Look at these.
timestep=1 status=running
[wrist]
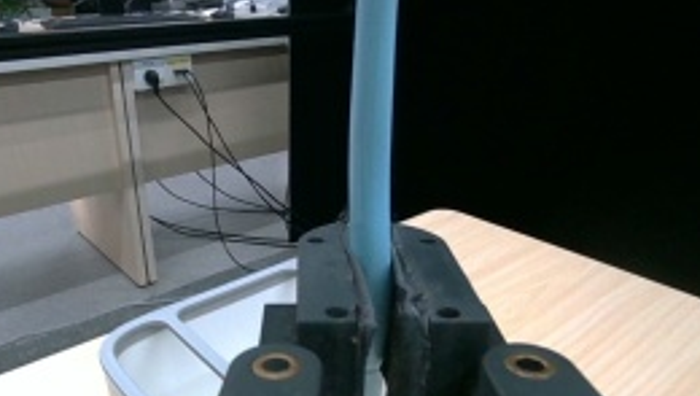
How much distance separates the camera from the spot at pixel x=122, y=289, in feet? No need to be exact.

Roughly 6ft

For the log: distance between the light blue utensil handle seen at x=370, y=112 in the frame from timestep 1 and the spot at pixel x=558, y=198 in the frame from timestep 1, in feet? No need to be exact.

Roughly 4ft

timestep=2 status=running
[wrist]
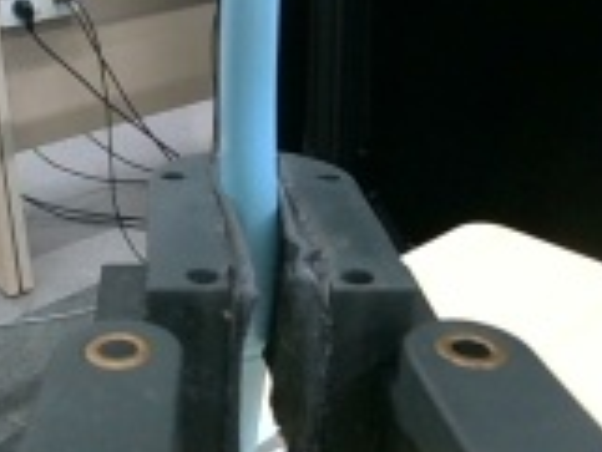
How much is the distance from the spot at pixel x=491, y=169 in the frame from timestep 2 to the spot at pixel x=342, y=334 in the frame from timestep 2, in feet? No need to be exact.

Roughly 4ft

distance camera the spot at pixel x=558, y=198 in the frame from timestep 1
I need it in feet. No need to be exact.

Roughly 4ft

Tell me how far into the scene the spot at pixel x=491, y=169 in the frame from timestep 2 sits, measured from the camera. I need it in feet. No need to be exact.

Roughly 4ft

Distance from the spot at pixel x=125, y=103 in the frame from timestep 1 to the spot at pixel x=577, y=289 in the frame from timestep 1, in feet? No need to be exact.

Roughly 4ft

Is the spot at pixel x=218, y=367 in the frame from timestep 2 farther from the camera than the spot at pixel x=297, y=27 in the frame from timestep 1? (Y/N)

N

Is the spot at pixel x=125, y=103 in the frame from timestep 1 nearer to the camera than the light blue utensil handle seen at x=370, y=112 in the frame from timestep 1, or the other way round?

The light blue utensil handle seen at x=370, y=112 in the frame from timestep 1

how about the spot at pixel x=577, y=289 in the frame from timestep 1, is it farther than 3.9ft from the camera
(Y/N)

N

